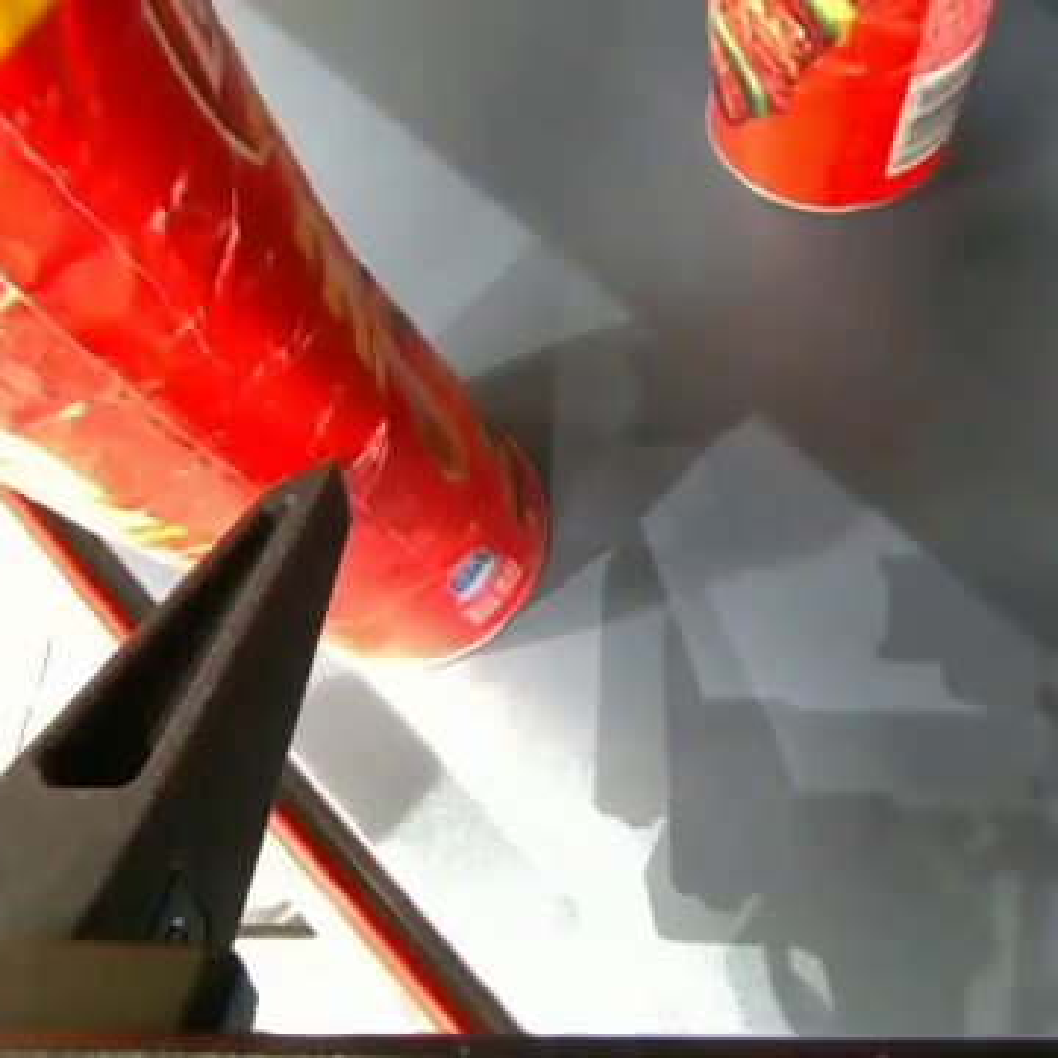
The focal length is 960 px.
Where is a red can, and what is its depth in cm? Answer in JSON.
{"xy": [839, 72], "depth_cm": 22.5}
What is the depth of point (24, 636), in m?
0.255
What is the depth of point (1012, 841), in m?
0.214
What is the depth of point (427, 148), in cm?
29.8
